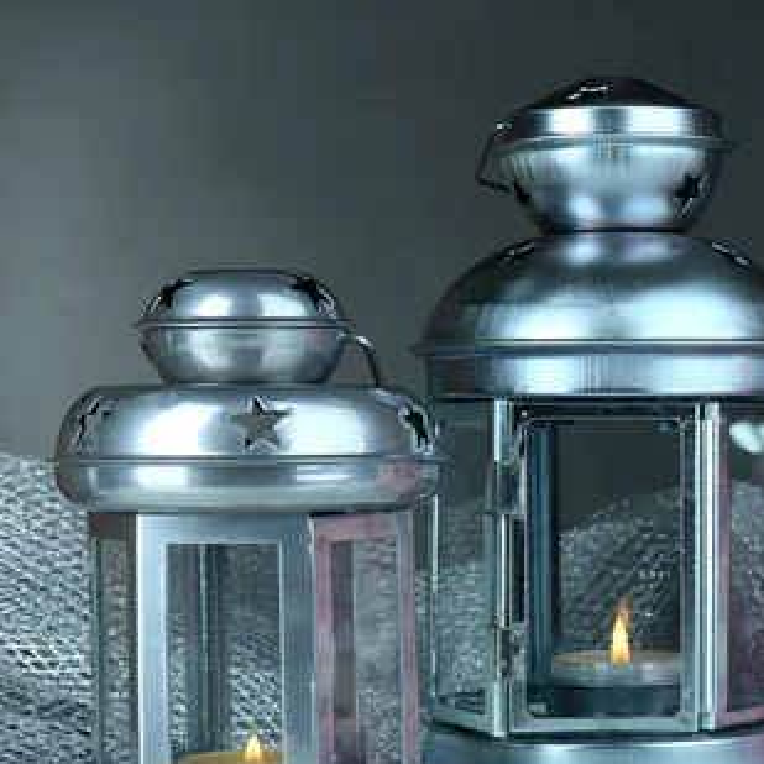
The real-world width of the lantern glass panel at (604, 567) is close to 4.7 cm.
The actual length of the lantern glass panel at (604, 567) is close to 8.9 cm.
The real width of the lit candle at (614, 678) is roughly 3.8 cm.
